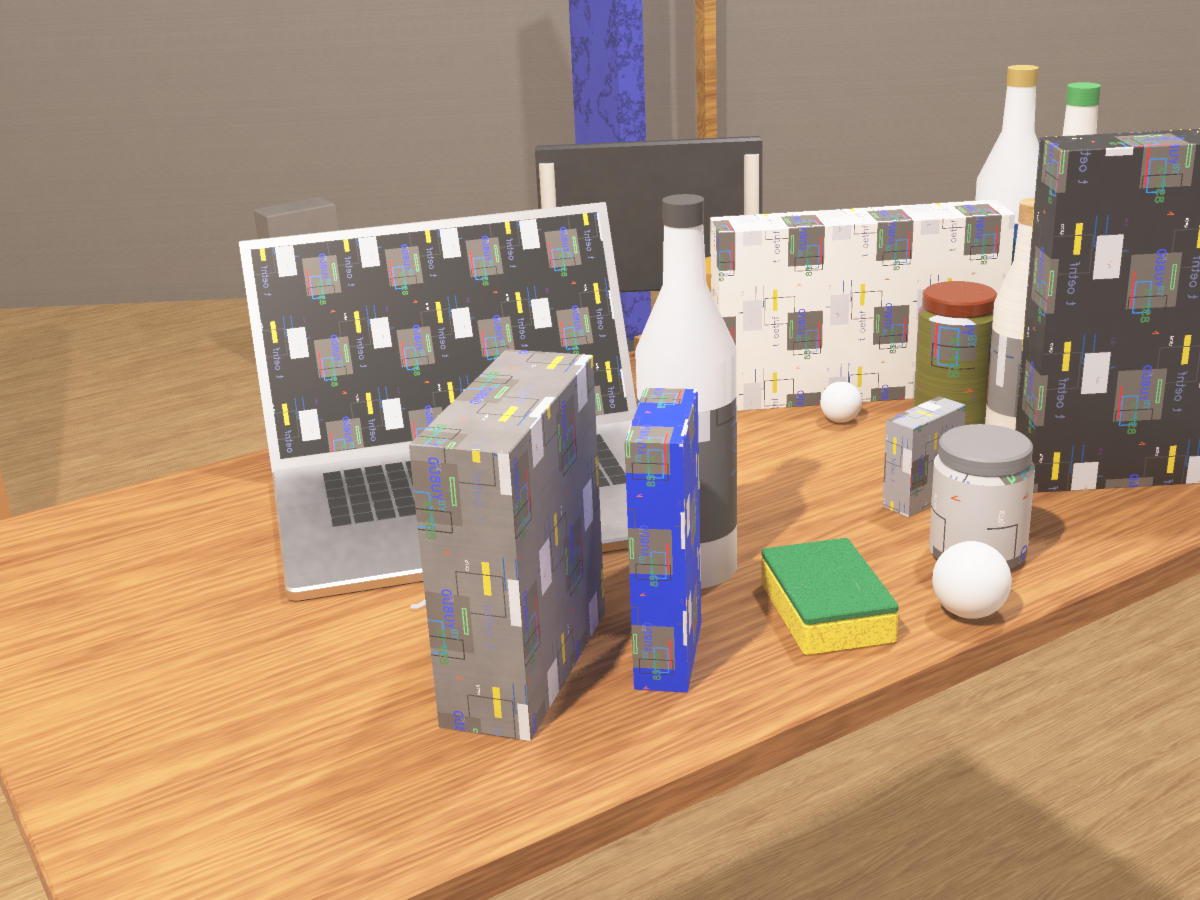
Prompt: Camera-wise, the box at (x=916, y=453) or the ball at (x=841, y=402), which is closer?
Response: box

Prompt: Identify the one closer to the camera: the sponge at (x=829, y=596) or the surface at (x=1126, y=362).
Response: sponge at (x=829, y=596)

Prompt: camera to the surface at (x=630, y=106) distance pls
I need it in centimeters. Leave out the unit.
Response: 379

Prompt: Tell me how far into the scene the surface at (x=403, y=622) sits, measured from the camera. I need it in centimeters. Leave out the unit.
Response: 110

